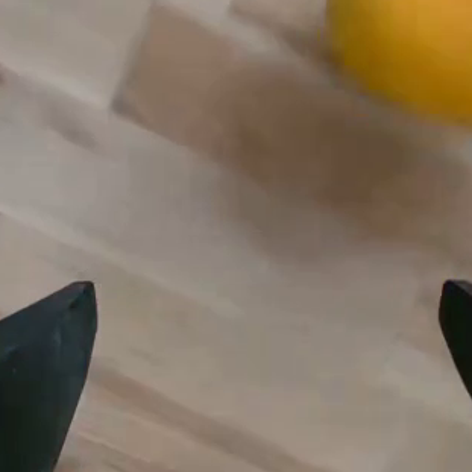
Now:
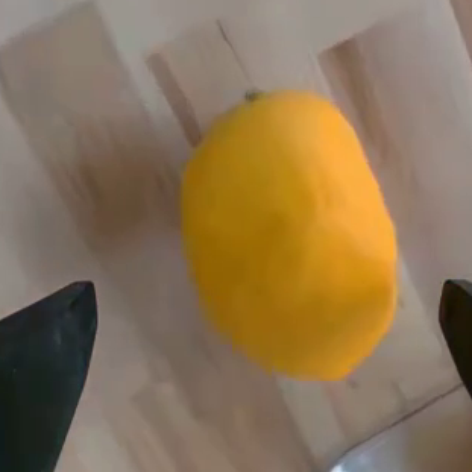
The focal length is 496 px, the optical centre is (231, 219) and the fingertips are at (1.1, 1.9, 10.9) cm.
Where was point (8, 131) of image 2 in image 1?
[166, 150]
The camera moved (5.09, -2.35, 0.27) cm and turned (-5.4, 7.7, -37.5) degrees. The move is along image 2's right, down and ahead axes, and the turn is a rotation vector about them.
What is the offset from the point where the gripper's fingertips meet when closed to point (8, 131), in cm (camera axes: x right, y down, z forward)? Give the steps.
In image 1: (166, 150)
Lens distortion: small
Without the rotation = (166, 150) rotated by (5.4, -7.7, 37.5) degrees = (173, 55)
Disparity in x = 173 − 8 = 165 px
Pixels from centre = 173 − 231 = -58 px
Depth = (focal length × move right − pixels from centre × move ahead) / disparity = (496 × 5.09 − (-58) × 0.27) / 165 = (2524.64 − (-15.66)) / 165 = 2540.3 / 165 = 15.4 cm
Right of the camera = (x − centre x) × depth / focal length = (8 − 231) × 15.4 / 496 = -6.9 cm
Down from the camera = (y − centre y) × depth / focal length = (131 − 219) × 15.4 / 496 = -2.7 cm
Offset = (right, down, depth) − fingertips = (-6.9, -2.7, 15.4) − (1.1, 1.9, 10.9) = (-8.0, -4.6, 4.5) cm
Would the fingertips close on that exact spot? no
